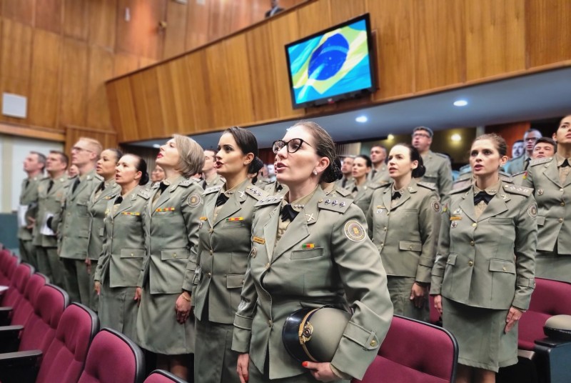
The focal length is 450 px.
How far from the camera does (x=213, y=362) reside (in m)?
1.82

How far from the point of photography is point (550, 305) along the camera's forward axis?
7.46 ft

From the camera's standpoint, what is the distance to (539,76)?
3273 mm

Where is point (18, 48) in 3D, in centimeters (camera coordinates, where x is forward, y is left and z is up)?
(711, 425, 228)

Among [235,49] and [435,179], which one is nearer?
[435,179]

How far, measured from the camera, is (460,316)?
2.18 m

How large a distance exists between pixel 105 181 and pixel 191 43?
685 cm

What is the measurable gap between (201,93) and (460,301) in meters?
5.06

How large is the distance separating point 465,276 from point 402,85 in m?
2.34

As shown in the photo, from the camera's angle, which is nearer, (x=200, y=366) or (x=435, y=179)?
(x=200, y=366)

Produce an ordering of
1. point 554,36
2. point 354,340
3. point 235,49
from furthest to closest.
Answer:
point 235,49 → point 554,36 → point 354,340

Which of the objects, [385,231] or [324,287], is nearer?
[324,287]

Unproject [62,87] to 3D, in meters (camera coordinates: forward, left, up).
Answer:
(7.73, 3.87, 1.80)

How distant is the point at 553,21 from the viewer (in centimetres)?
310

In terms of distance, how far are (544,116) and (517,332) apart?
3223 millimetres

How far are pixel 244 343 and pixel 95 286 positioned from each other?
1773 millimetres

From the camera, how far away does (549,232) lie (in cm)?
283

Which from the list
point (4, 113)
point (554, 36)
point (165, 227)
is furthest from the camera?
point (4, 113)

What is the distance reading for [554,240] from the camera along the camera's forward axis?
2.79 m

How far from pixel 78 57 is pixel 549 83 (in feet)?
24.3

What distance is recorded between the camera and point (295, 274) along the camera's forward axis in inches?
49.4

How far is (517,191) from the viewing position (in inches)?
83.2

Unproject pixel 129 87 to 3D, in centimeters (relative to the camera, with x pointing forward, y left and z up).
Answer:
(777, 272, 181)
